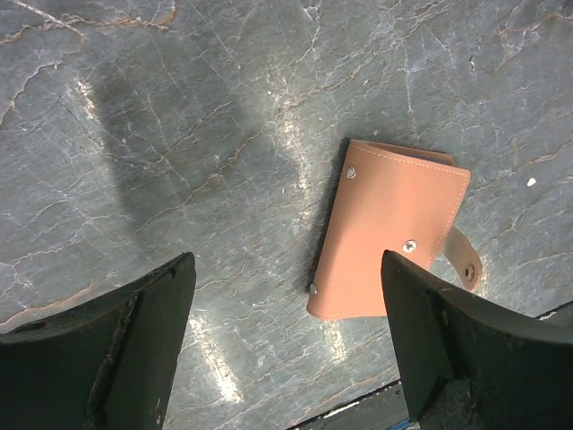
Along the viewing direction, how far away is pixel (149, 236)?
The camera is 177mm from pixel (149, 236).

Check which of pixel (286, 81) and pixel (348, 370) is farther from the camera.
Pixel (348, 370), it's more distant.

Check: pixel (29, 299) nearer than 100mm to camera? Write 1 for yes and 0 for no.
0

